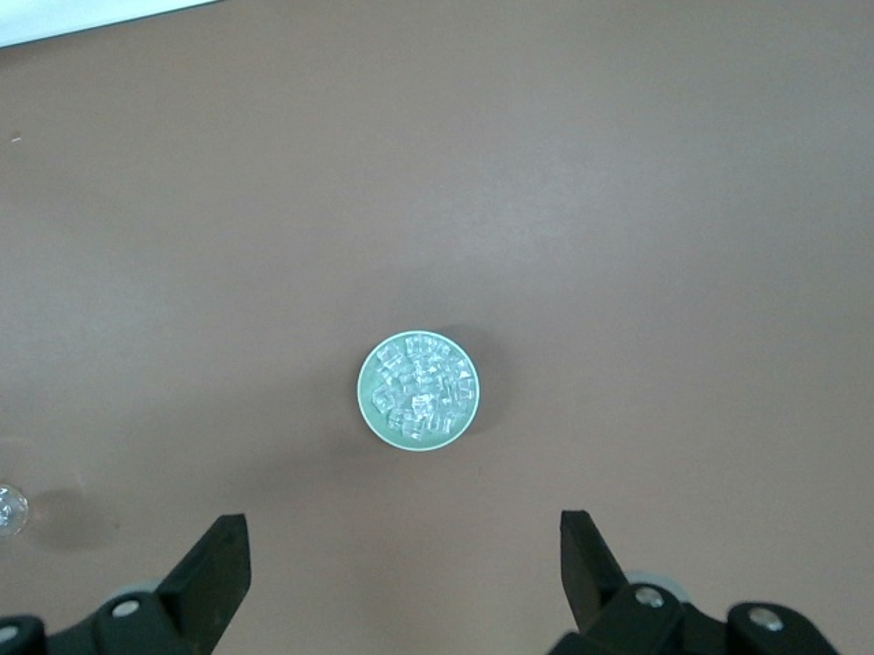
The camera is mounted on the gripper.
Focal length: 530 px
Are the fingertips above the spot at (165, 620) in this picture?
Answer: Yes.
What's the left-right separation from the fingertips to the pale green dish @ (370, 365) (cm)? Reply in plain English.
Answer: 6.2 cm left to line up with the pale green dish.
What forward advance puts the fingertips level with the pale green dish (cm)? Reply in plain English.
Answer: The pale green dish is 42.4 cm ahead.
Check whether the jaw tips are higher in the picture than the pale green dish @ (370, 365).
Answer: No.
